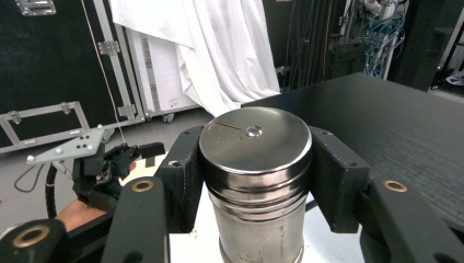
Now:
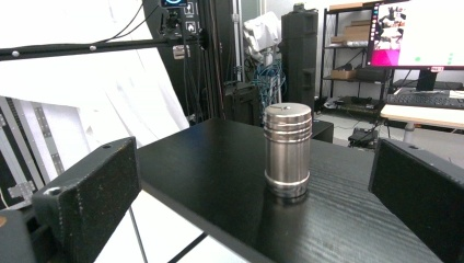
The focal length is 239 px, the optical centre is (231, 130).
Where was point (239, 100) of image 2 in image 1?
[338, 58]
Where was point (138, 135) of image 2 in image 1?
[225, 80]
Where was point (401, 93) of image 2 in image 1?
out of view
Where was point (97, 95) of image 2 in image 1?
[195, 33]
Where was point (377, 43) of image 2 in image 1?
out of view
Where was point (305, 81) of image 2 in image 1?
[433, 45]
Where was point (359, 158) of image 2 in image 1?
out of view
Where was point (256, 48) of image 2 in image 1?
out of view
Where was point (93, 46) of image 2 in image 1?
out of view
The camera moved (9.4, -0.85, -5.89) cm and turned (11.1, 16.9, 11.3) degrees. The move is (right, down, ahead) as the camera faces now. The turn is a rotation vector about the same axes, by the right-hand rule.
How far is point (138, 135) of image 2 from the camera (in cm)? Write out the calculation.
Match in image 1: (225, 80)
Lens distortion: small
Without the rotation = (225, 80) rotated by (-11.1, -16.9, -11.3) degrees = (147, 135)
Parallax in x = 147 - 138 = 9 px, too small to triangulate
Estimated depth: about 184.1 cm
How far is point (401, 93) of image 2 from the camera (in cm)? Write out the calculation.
Match in image 1: out of view, so can't triangulate
Estimated depth: about 132.7 cm
